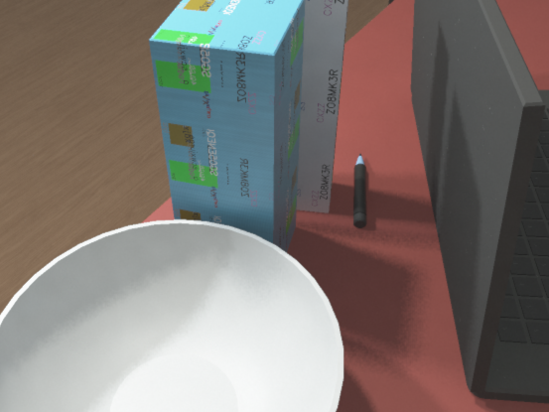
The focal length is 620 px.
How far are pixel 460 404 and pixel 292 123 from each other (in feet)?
0.66

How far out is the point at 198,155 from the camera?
37.6cm

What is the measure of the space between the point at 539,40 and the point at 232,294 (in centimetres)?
50.6

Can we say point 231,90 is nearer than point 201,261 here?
Yes

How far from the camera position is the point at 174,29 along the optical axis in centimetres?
33.6

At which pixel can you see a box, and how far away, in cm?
[232,107], 34.5 cm

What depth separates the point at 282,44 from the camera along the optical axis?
329 millimetres

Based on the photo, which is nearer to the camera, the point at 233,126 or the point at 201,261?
the point at 233,126

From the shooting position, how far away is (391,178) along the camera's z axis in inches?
21.32

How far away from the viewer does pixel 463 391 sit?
39.4 cm

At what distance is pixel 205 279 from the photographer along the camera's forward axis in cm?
41.5

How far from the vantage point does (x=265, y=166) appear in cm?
36.8

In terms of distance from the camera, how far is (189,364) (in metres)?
0.40

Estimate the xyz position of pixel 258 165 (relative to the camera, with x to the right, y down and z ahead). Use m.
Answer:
(-0.010, -0.024, 0.368)

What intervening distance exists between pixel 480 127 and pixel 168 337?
0.23 meters

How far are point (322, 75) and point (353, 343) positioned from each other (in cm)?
18.0

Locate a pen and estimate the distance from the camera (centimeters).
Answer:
(359, 194), 51.1 centimeters

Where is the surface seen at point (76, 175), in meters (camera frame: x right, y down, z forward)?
(-0.502, -0.078, 1.548)
